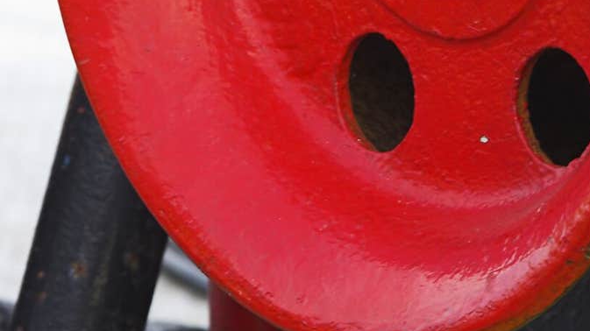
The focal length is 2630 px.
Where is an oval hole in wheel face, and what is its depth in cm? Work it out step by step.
Location: (558, 106)
Opposite edges: (550, 49), (565, 166)
Size in pixels = sqrt((565 - 550)**2 + (166 - 49)**2) = 118 px
Real size ~ 5.2 cm
Depth = focal length * real size / size in pixels = 2630 * 5.2 / 118 = 115.9 cm
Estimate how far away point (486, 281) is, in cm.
101.0
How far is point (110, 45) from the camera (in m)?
1.171
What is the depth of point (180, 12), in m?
1.195
